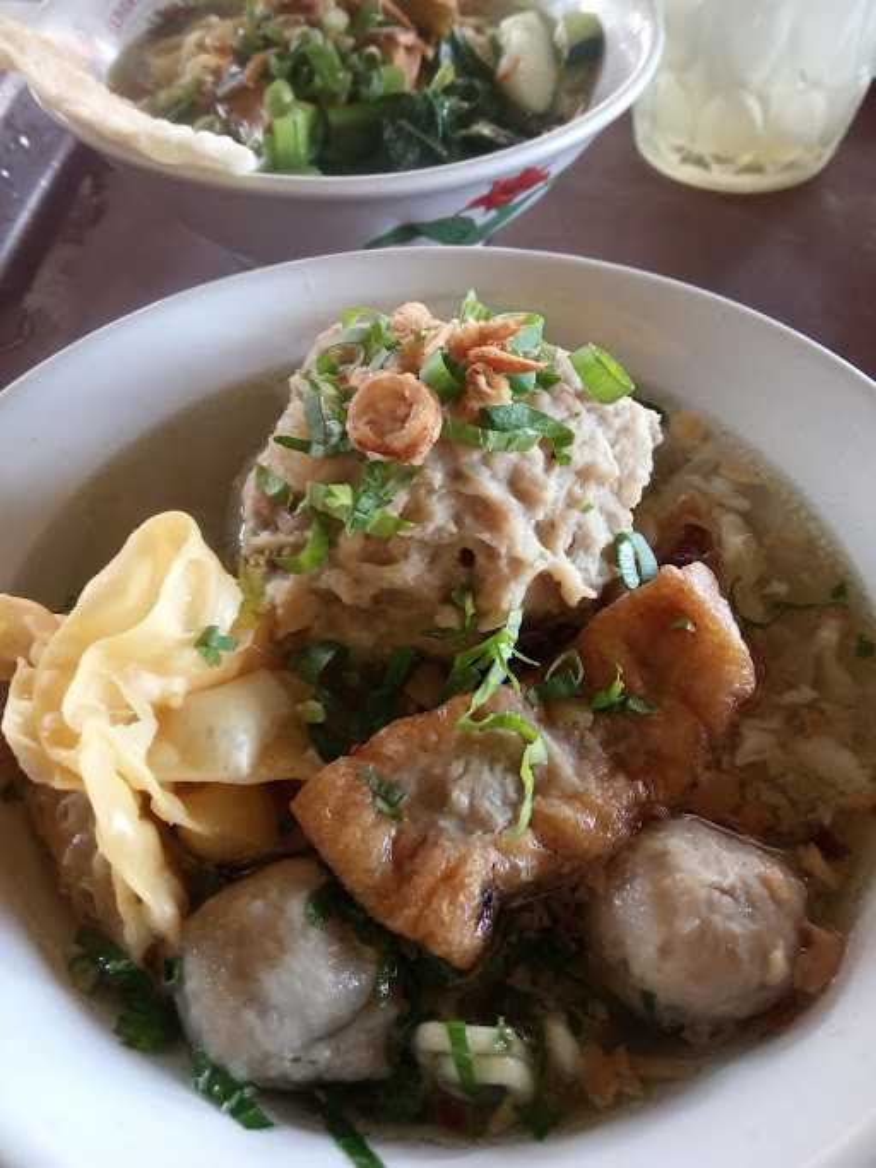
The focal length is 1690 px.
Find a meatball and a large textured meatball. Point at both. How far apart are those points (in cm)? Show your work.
Meatball: pixel (281, 985), depth ~ 25.9 cm
Large textured meatball: pixel (437, 486), depth ~ 28.4 cm
Gap in the image plane ~ 8.2 cm
Depth gap = 28.4 - 25.9 = 2.5 cm
Total distance = sqrt(gap in the image plane**2 + depth gap**2) = sqrt(8.2**2 + 2.5**2) = 8.6 cm
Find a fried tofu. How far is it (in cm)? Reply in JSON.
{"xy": [584, 787], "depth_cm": 27.9}
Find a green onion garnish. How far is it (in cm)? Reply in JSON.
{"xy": [529, 423], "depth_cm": 28.6}
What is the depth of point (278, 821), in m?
0.293
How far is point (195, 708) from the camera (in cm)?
28.5
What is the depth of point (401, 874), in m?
0.269
